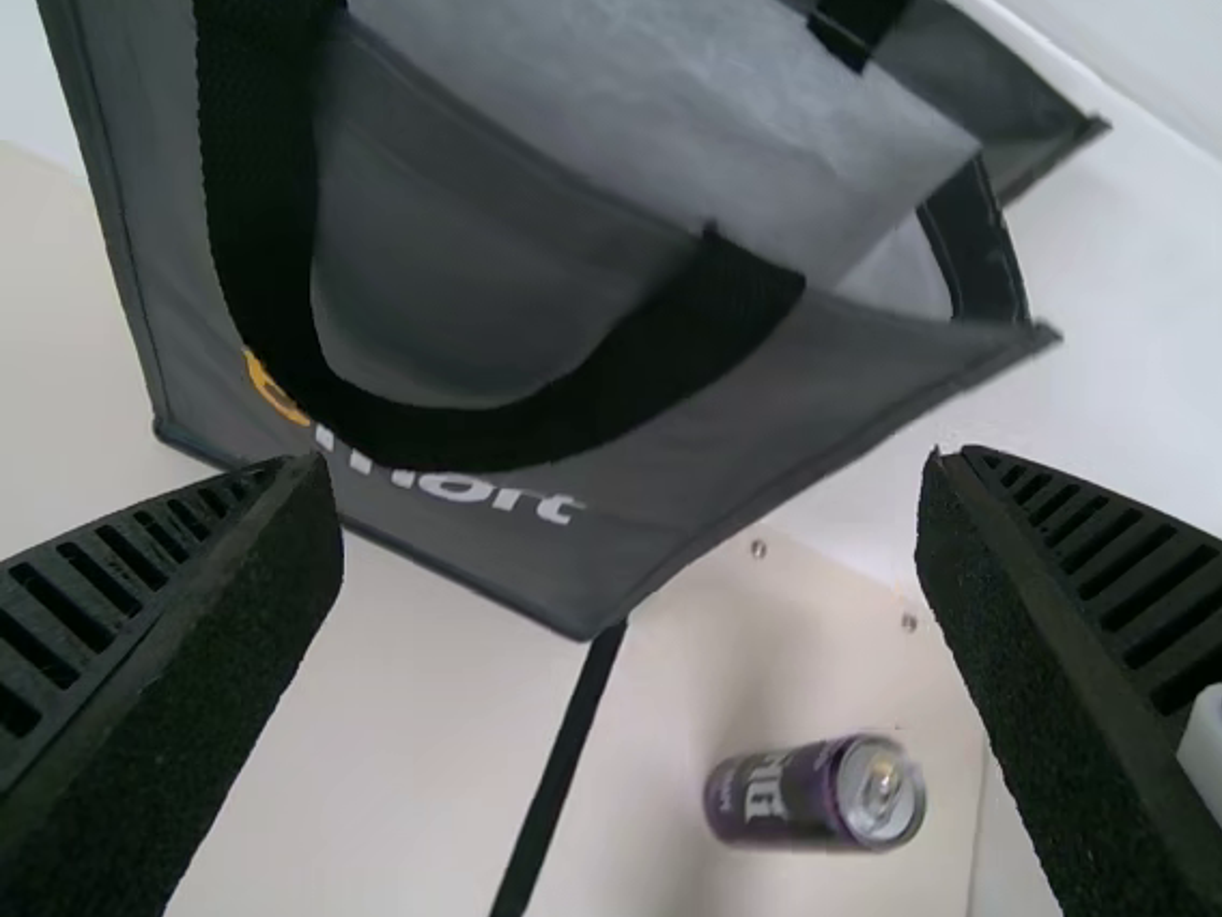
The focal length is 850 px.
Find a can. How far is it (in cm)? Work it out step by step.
Location: (814, 793)
Endpoints: (812, 848), (816, 741)
Size in pixels = sqrt((816 - 812)^2 + (848 - 741)^2) = 107 px
Real size: about 5.6 cm
Depth = focal length * real size / size in pixels = 850 * 5.6 / 107 = 44.5 cm
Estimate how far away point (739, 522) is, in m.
0.36
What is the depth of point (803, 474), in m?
0.31
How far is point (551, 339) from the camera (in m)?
0.24
